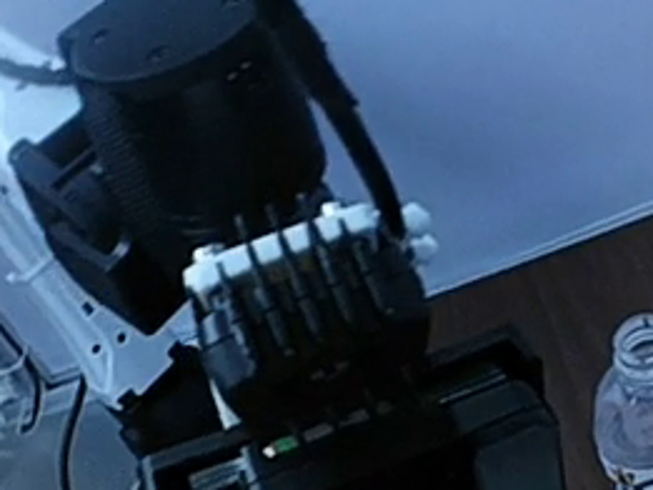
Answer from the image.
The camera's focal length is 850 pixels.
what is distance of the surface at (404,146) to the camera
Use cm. 70.8 centimeters, roughly.
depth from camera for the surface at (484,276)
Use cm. Roughly 73.1 centimeters from the viewpoint.
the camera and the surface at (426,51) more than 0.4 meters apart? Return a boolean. true
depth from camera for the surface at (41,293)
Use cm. Somewhere near 51.2 centimeters.
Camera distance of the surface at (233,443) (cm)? It's roughly 19.1 centimeters from the lens.
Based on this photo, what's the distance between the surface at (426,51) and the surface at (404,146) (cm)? Around 8.7 centimeters, point to point.
